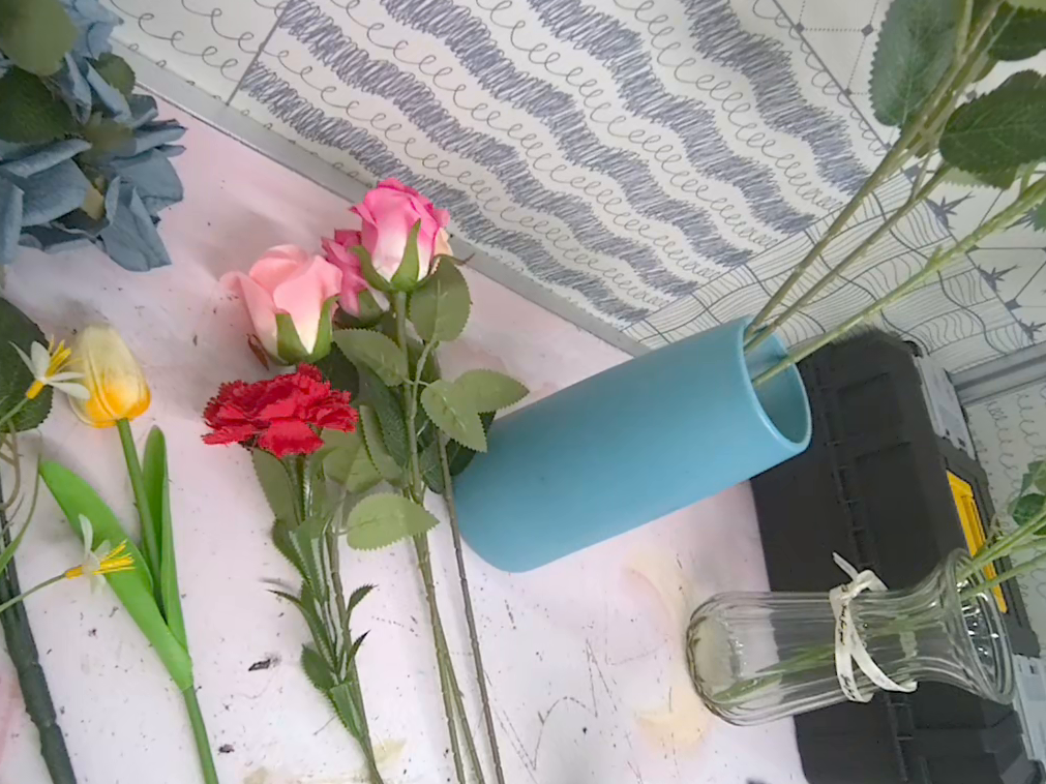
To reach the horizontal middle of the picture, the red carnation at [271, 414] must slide right.
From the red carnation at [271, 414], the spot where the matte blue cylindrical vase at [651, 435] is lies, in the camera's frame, 7.4in right, 0.4in down and 1.1in forward.
